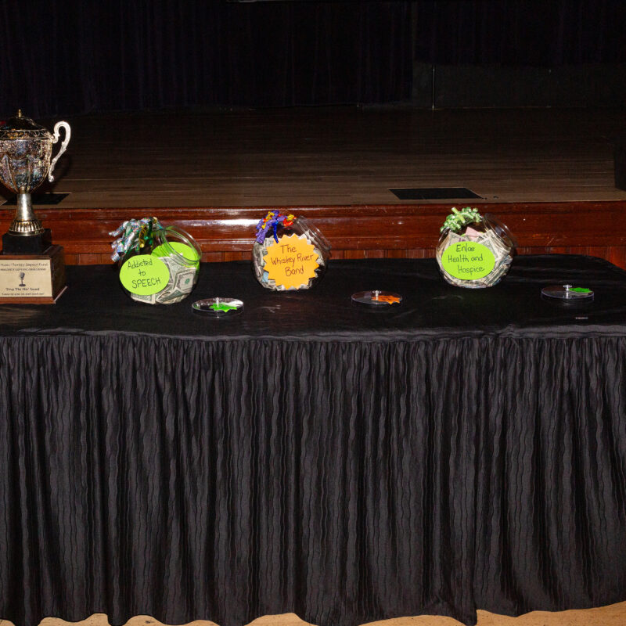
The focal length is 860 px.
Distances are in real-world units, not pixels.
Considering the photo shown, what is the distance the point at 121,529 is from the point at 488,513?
0.66 meters

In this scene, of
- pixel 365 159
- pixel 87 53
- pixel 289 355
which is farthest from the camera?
pixel 87 53

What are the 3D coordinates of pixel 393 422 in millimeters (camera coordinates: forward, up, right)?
(1499, -192, 142)

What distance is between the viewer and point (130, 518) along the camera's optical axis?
1512mm

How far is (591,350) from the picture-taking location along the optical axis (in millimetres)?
1482

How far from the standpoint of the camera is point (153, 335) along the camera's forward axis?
1438 millimetres

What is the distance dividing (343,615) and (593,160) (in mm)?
3190

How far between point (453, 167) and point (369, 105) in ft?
16.0

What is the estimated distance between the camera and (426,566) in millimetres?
1561

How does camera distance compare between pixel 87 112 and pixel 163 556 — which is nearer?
pixel 163 556

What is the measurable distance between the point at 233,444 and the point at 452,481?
394 mm

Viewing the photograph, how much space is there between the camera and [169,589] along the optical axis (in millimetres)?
1528

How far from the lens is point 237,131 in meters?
6.23

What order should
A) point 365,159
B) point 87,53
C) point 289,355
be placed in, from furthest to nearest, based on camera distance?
point 87,53 > point 365,159 > point 289,355

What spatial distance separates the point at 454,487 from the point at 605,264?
674 mm

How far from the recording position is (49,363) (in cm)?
145

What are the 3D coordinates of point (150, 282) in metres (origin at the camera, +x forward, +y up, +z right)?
(1.55, 0.06, -0.29)

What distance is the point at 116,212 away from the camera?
255 centimetres

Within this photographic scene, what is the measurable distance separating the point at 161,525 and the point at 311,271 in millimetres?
546

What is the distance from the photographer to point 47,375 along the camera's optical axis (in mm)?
1457

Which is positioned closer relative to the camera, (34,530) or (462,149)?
(34,530)

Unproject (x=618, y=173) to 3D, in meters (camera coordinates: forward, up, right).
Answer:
(3.19, 0.52, 1.14)

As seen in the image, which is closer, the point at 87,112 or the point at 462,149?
the point at 462,149
